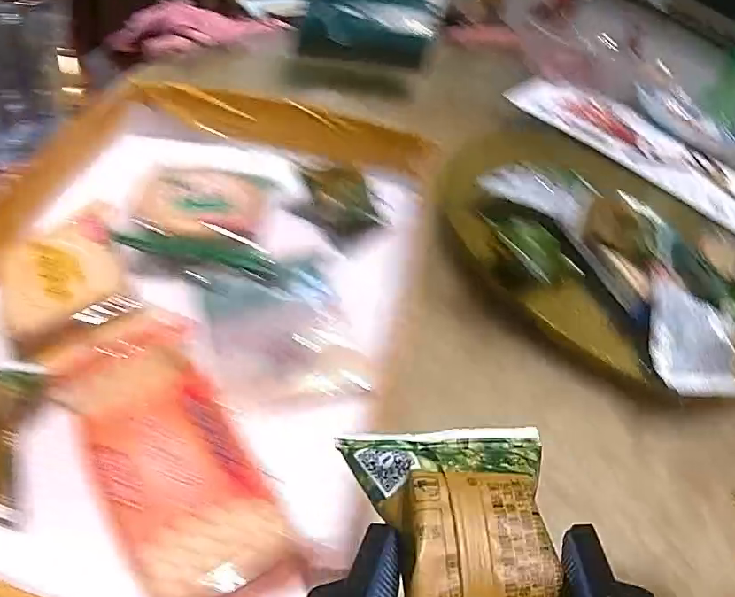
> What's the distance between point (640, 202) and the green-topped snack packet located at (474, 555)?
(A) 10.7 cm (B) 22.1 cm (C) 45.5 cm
C
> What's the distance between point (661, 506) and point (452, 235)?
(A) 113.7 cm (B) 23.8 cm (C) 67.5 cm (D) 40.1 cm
B
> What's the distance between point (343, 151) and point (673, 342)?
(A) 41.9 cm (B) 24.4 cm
B
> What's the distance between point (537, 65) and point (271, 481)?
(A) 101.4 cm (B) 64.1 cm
B
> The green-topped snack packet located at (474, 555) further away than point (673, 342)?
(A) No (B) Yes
A
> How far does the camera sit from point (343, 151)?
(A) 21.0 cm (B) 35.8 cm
B
